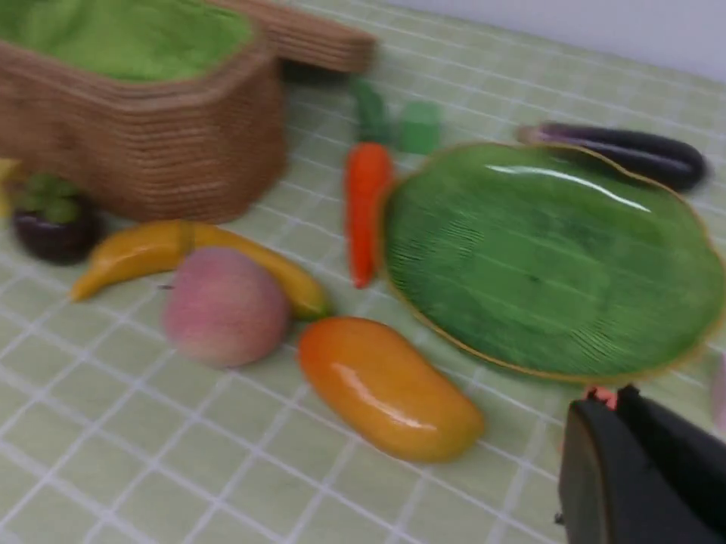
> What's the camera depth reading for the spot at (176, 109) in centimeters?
47.0 centimetres
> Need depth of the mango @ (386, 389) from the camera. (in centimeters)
39.4 centimetres
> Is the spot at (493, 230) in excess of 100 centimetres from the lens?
nope
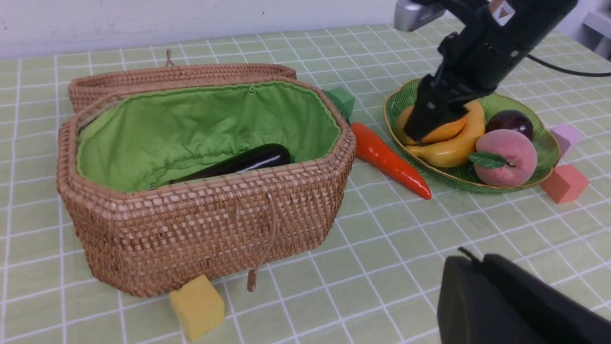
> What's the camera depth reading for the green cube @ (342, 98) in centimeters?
64.4 centimetres
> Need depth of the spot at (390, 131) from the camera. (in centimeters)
59.7 centimetres
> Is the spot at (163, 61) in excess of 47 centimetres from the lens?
yep
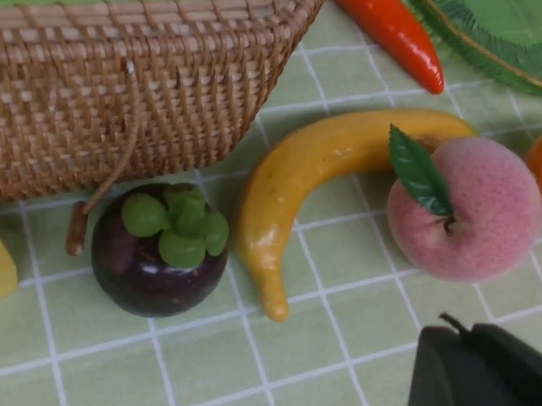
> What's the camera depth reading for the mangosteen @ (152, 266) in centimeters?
26.7 centimetres
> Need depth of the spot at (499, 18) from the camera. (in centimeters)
52.0 centimetres
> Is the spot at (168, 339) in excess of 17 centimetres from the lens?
yep
